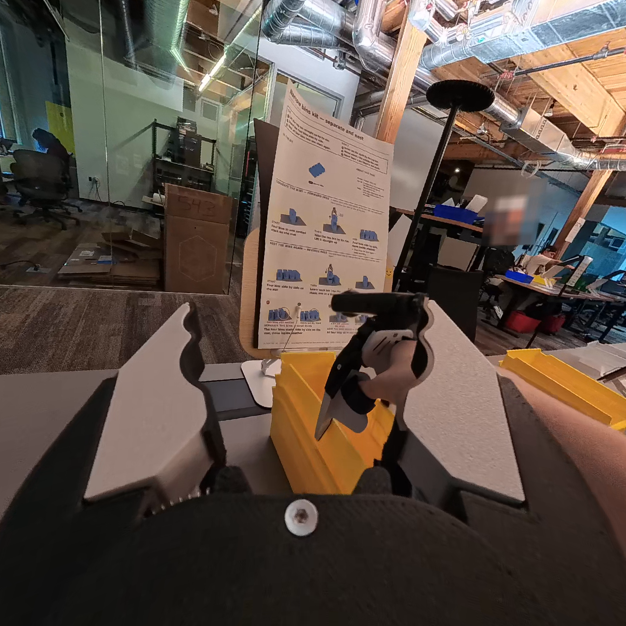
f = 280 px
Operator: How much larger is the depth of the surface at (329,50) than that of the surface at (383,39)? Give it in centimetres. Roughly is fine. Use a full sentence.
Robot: How much farther the surface at (329,50) is than the surface at (383,39) from the camera: 62 cm.
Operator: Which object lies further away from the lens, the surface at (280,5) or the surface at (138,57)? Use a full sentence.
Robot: Comparing how far the surface at (280,5) and the surface at (138,57) are from the camera, the farther is the surface at (138,57).
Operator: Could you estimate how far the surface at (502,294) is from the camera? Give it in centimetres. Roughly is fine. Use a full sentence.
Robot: The distance between the lens and the surface at (502,294) is 455 cm.
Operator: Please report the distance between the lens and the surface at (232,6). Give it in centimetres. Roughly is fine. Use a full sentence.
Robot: The surface at (232,6) lies at roughly 265 cm from the camera.
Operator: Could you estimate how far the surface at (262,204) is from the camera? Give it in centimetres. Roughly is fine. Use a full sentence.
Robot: Measured from the camera, the surface at (262,204) is 48 cm away.
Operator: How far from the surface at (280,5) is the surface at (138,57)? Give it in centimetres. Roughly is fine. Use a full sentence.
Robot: In the real scene, the surface at (138,57) and the surface at (280,5) are separated by 393 cm, point to point.
